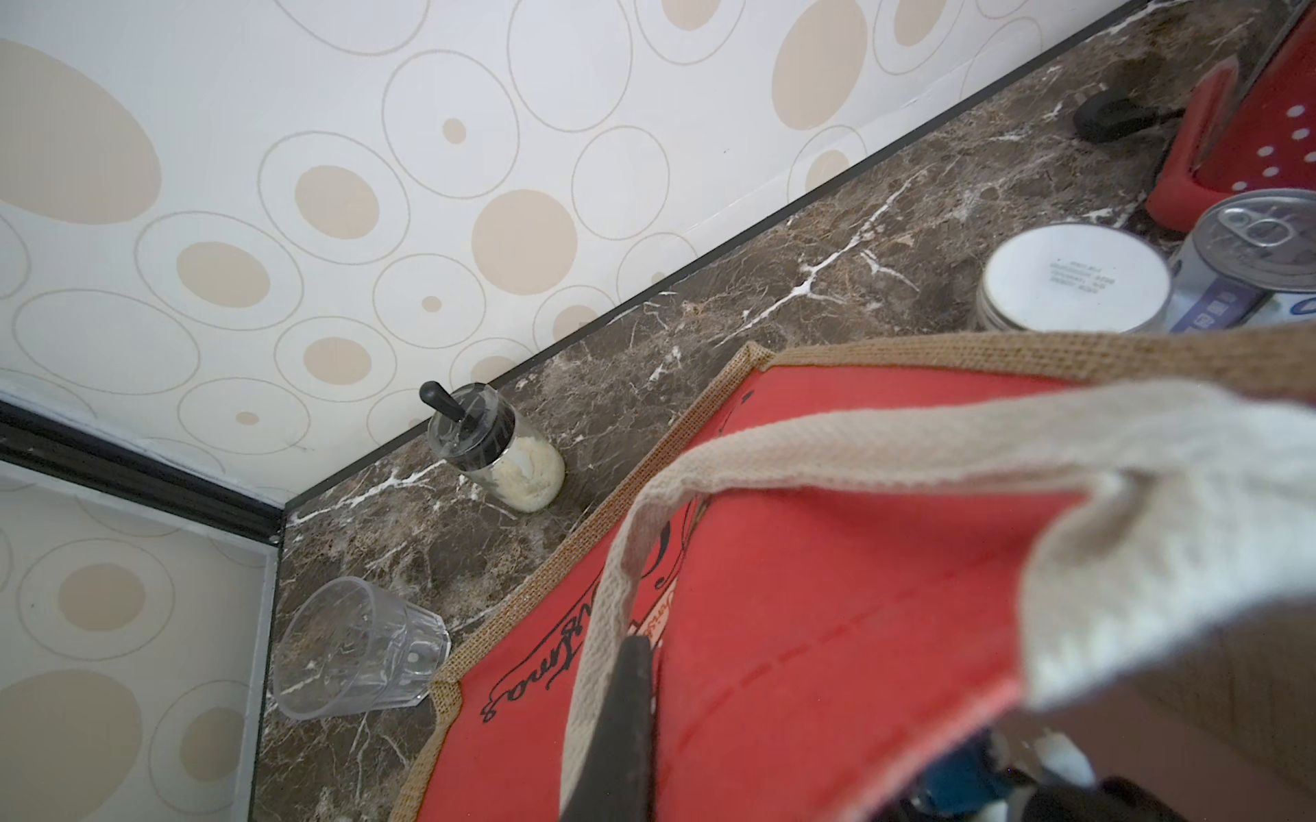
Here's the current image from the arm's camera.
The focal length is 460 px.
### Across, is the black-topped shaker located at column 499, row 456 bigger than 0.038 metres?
yes

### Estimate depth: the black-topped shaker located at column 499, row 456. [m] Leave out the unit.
0.354

